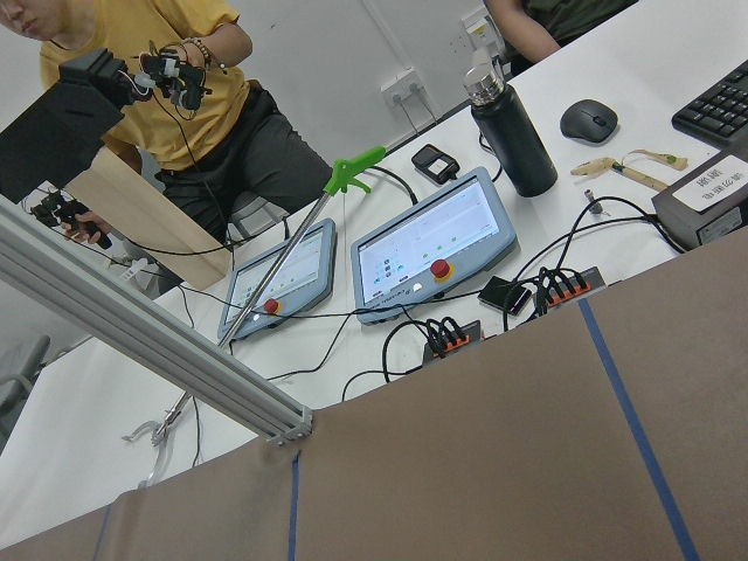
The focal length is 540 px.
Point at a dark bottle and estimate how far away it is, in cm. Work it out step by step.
Position in the image: (499, 116)
Edge pixels: (487, 141), (528, 119)
Span in pixels = √((528 - 487)² + (141 - 119)²) = 47 px
Real span ≈ 6.7 cm
Distance from the camera = focal length · real span / span in pixels = 540 · 6.7 / 47 = 77.0 cm
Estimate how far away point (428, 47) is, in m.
2.29
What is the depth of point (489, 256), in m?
0.82
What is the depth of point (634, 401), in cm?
49.8
